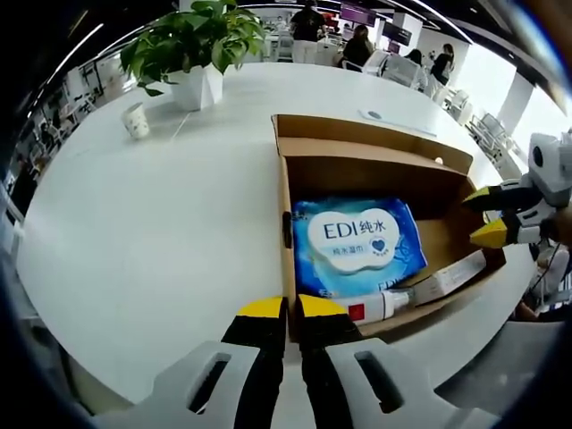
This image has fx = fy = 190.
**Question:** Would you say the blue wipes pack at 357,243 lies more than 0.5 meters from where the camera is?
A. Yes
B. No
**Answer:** B. No

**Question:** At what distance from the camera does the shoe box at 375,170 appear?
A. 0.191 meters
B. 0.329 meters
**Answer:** A. 0.191 meters

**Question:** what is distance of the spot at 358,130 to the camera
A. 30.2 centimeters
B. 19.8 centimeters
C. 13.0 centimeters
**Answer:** A. 30.2 centimeters

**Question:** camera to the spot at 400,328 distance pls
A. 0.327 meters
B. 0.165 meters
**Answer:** B. 0.165 meters

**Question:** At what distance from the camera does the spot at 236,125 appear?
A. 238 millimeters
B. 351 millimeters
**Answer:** B. 351 millimeters

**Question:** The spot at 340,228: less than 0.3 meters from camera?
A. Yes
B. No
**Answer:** A. Yes

